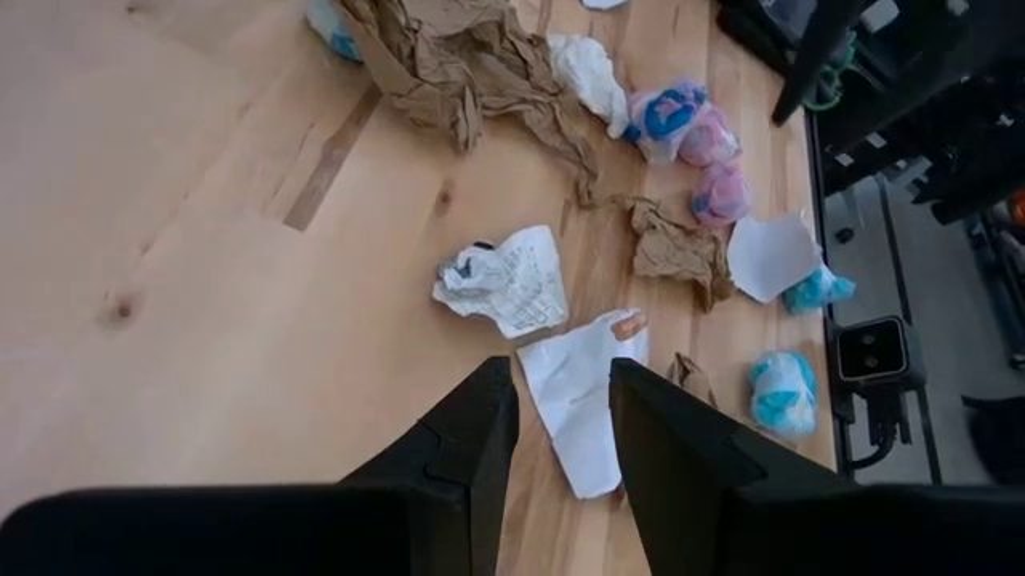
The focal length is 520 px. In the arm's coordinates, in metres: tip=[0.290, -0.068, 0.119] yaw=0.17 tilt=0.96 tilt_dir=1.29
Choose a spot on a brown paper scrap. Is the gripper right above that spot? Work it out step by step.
Brown paper scrap: at (457, 64)
Where the gripper would land: (378, 468)
Error right in the picture ≈ 0.001 m
Error up in the picture ≈ 0.185 m
Picture right, in the arm's axes = (cos(yaw), sin(yaw)) = (cos(0.17), sin(0.17)) = (0.986, 0.169)
Picture up, in the arm's axes = (-sin(yaw), cos(yaw)) = (-0.169, 0.986)
Move = error right * picture right + error up * picture up = 0.001 * (0.986, 0.169) + 0.185 * (-0.169, 0.986) = (-0.030, 0.183) m
New position = tip + move = (0.290, -0.068) + (-0.030, 0.183) = (0.260, 0.115) m
Distance to move = sqrt((-0.030)^2 + 0.183^2) = 0.185 m
Lined up (within 0.02 m)? 0.185 >= 0.02, so no
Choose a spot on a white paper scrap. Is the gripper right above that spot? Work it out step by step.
White paper scrap: at (500, 282)
Where the gripper would land: (378, 468)
Error right in the picture ≈ 0.042 m
Error up in the picture ≈ 0.086 m
Picture right, in the arm's axes = (cos(yaw), sin(yaw)) = (cos(0.17), sin(0.17)) = (0.986, 0.169)
Picture up, in the arm's axes = (-sin(yaw), cos(yaw)) = (-0.169, 0.986)
Move = error right * picture right + error up * picture up = 0.042 * (0.986, 0.169) + 0.086 * (-0.169, 0.986) = (0.027, 0.092) m
New position = tip + move = (0.290, -0.068) + (0.027, 0.092) = (0.317, 0.024) m
Distance to move = sqrt(0.027^2 + 0.092^2) = 0.096 m
Lined up (within 0.02 m)? 0.096 >= 0.02, so no
